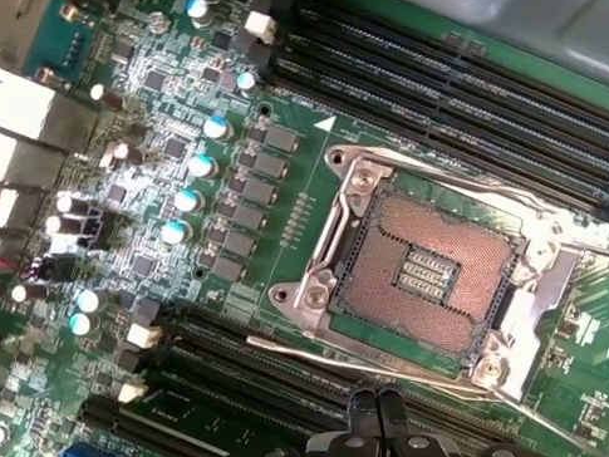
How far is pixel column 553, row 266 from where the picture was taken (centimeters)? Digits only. 17.2
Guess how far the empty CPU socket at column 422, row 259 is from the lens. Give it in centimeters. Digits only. 18.2
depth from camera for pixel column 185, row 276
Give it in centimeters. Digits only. 19.1
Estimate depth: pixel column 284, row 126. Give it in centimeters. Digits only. 19.0
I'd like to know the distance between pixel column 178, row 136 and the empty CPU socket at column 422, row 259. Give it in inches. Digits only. 4.1
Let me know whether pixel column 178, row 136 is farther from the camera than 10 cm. yes
